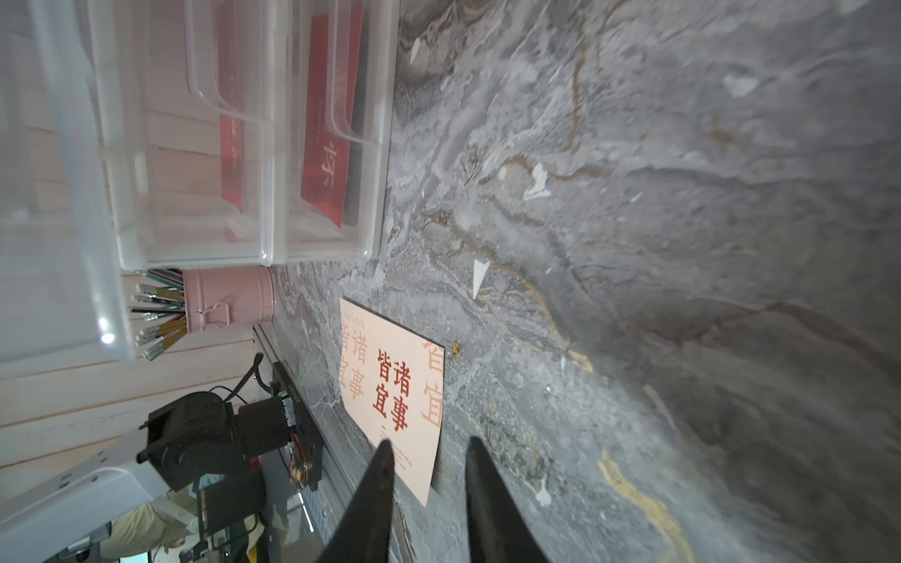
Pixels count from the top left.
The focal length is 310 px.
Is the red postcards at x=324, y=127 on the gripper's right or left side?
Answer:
left
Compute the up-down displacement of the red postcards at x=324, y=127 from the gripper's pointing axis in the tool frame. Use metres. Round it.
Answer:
up 0.08 m
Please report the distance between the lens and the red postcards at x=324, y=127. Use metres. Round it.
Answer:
0.20 m
